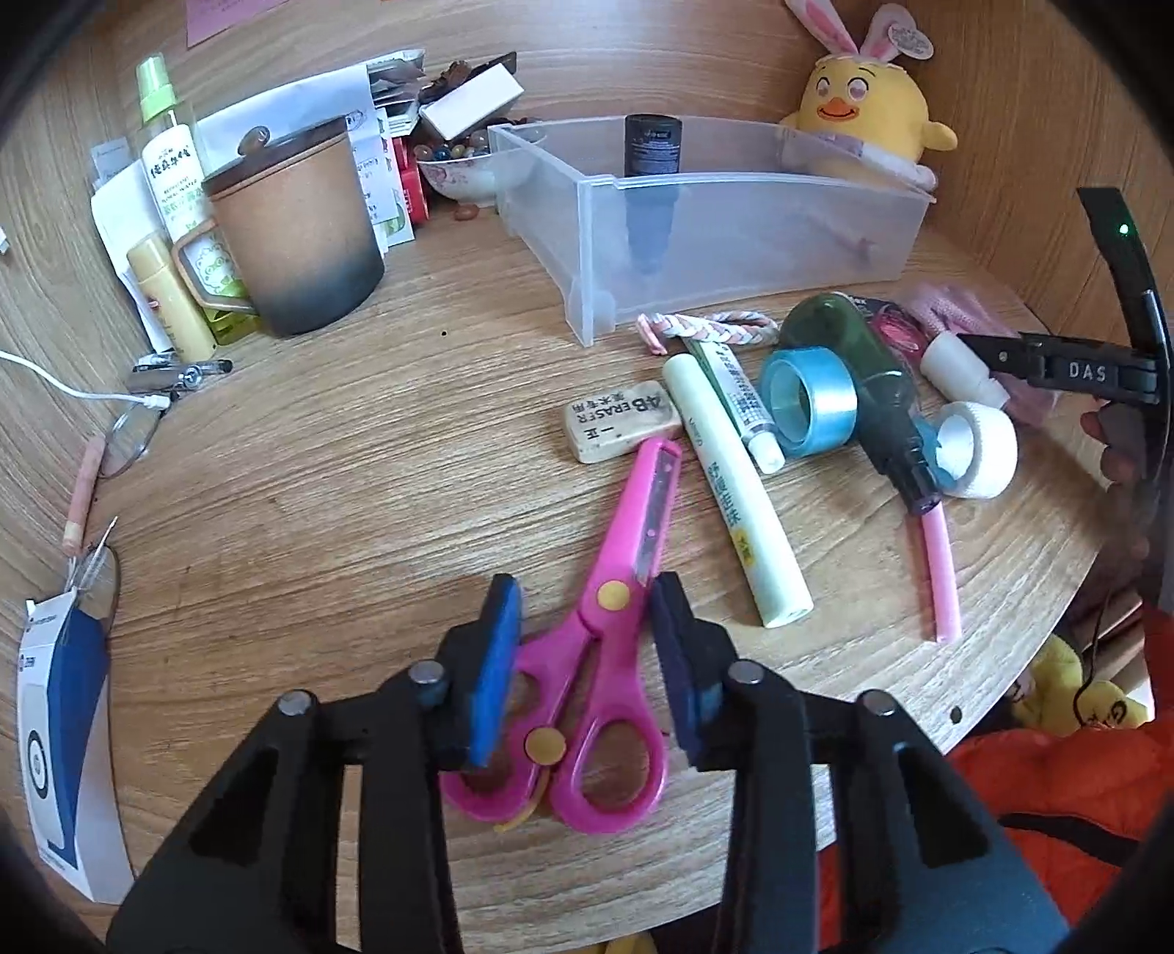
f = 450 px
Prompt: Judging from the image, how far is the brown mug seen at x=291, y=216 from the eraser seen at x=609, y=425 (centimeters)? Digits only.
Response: 19.2

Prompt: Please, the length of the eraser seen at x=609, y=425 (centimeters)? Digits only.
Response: 4.0

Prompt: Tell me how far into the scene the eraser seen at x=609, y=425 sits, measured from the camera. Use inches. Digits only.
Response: 6.2

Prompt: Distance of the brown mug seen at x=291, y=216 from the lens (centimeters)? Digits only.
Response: 16.3

